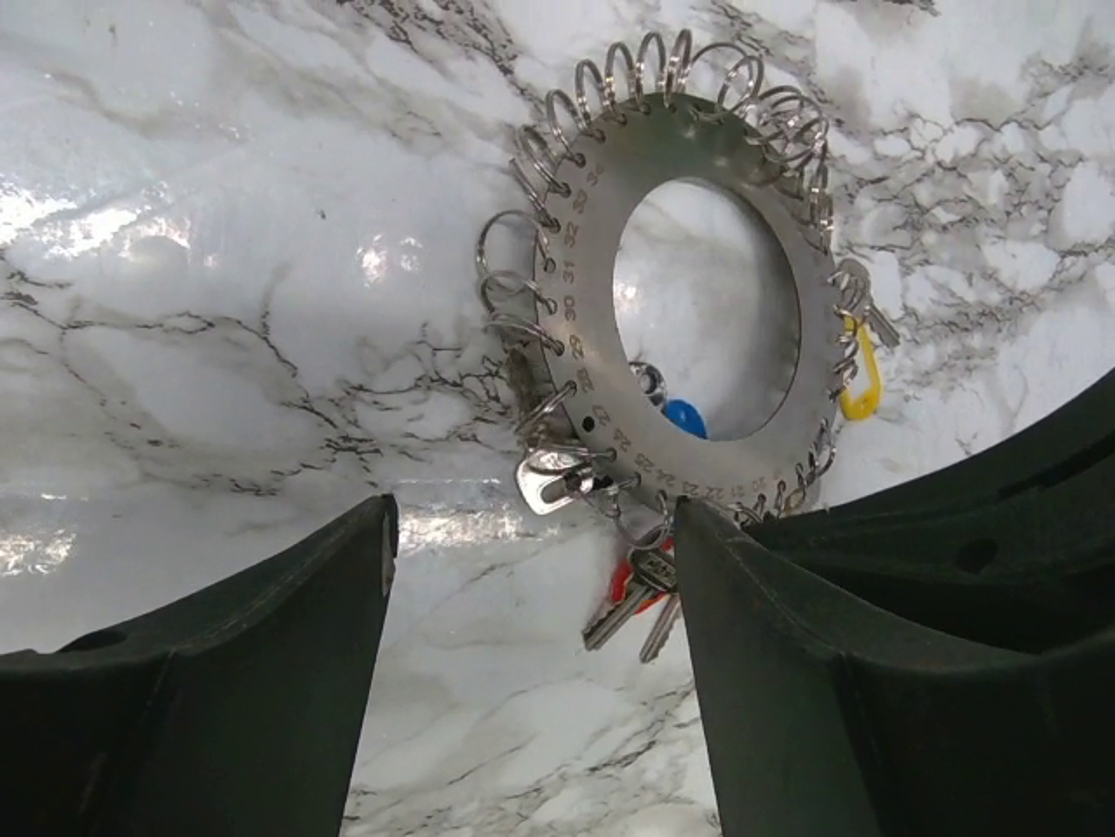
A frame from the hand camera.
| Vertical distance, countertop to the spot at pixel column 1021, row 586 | 5 in |
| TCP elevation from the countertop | 2 in |
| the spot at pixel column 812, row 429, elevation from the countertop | 1 in |
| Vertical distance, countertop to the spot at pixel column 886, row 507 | 3 in |
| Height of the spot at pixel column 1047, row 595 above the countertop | 5 in |
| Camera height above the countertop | 7 in |
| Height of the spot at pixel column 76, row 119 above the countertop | 0 in |
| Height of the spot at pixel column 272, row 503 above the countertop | 0 in |
